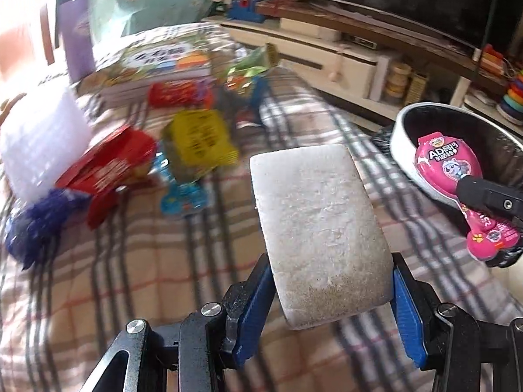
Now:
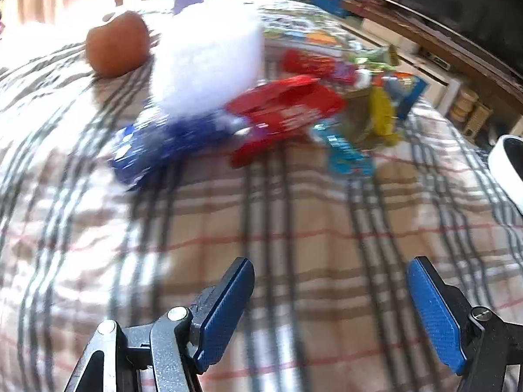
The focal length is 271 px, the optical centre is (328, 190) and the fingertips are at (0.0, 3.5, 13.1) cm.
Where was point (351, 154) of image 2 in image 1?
[185, 189]
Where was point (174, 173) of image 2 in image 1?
[54, 245]
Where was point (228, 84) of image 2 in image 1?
[55, 162]
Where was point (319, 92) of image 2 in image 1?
[135, 139]
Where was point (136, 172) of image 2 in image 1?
[20, 254]
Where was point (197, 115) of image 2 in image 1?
[42, 196]
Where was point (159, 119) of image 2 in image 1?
[22, 207]
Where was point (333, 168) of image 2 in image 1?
[163, 210]
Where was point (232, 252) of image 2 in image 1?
[90, 310]
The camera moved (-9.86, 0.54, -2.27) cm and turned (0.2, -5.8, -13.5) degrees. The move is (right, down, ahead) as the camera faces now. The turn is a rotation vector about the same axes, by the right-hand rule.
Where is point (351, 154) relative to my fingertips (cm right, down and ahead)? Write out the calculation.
Match in image 1: (185, 189)
Lens distortion: too large to triangulate
Depth by eye ≈ 20.6 cm
Right of the camera = (x − centre x) × depth / focal length = (351 − 328) × 20.6 / 271 = 1.7 cm
Down from the camera = (y − centre y) × depth / focal length = (154 − 190) × 20.6 / 271 = -2.7 cm
Offset = (right, down, depth) − fingertips = (1.7, -2.7, 20.6) − (0.0, 3.5, 13.1) = (1.7, -6.2, 7.5) cm
Would closing now pinch that exact spot? no
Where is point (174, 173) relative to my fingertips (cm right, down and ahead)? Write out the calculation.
Match in image 1: (54, 245)
Lens distortion: too large to triangulate
Depth by eye ≈ 16.7 cm
Right of the camera ≈ -10.7 cm
Down from the camera ≈ -1.2 cm
Offset = (right, down, depth) − fingertips = (-10.7, -1.2, 16.7) − (0.0, 3.5, 13.1) = (-10.7, -4.7, 3.6) cm
Would closing now pinch that exact spot? no
